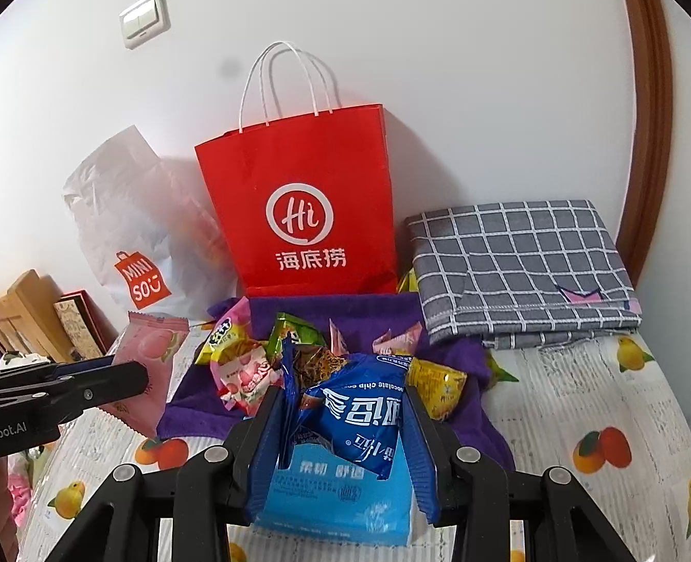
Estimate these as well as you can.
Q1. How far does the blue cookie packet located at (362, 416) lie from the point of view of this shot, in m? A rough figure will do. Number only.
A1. 0.10

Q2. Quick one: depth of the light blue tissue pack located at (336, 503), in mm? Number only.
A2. 185

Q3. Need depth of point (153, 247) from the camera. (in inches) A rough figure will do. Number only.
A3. 15

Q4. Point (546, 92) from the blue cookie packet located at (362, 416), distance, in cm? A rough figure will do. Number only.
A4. 51

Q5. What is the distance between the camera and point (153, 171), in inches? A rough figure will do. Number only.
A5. 14

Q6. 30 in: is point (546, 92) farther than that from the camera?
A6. No.

